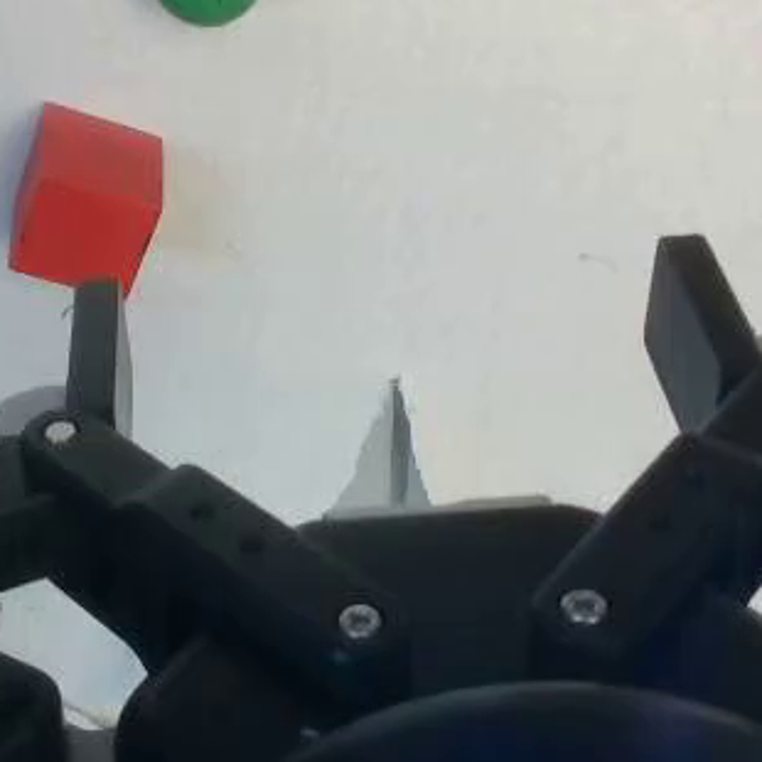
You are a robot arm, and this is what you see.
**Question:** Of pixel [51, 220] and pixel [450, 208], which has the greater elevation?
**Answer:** pixel [51, 220]

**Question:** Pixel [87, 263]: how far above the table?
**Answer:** roughly 50mm

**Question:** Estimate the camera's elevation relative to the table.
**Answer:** roughly 526mm

